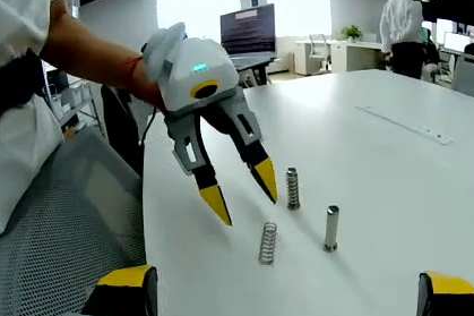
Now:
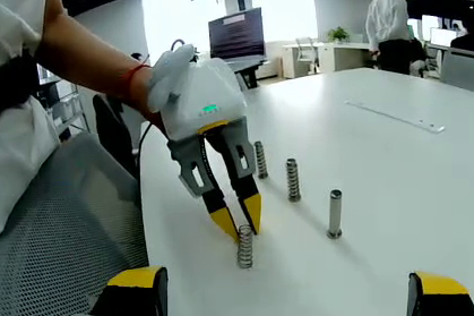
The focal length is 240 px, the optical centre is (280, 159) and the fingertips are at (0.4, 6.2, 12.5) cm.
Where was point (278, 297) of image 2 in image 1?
[274, 301]
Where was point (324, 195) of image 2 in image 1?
[322, 208]
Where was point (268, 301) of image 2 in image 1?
[263, 304]
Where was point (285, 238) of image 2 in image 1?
[283, 245]
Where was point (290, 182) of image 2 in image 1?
[289, 191]
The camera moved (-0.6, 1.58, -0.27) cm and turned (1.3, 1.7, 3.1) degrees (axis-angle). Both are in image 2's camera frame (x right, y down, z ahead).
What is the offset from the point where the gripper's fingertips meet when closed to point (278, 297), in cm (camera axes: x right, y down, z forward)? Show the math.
Same point in image 1: (274, 301)
Lens distortion: too large to triangulate
Estimated depth ≈ 19.5 cm
Right of the camera ≈ -0.2 cm
Down from the camera ≈ 12.6 cm
From the fingertips = (right, down, depth) − fingertips = (-0.2, 12.6, 19.5) − (0.4, 6.2, 12.5) = (-0.6, 6.4, 7.0) cm
Is that point where the fingertips would close? no
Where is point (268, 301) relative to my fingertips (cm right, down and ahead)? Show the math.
Same point in image 1: (263, 304)
Lens distortion: too large to triangulate
Estimated depth ≈ 19.1 cm
Right of the camera ≈ -1.1 cm
Down from the camera ≈ 12.9 cm
From the fingertips = (right, down, depth) − fingertips = (-1.1, 12.9, 19.1) − (0.4, 6.2, 12.5) = (-1.5, 6.7, 6.6) cm
Is that point where the fingertips would close? no
